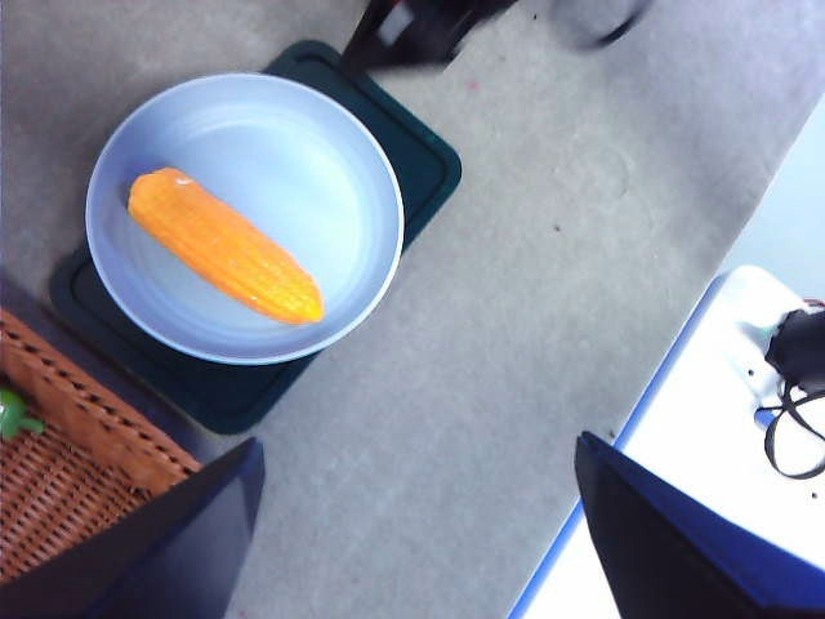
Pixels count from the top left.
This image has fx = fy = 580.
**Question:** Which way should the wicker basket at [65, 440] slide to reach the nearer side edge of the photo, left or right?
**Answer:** Left.

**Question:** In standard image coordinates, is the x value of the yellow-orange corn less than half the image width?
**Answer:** Yes.

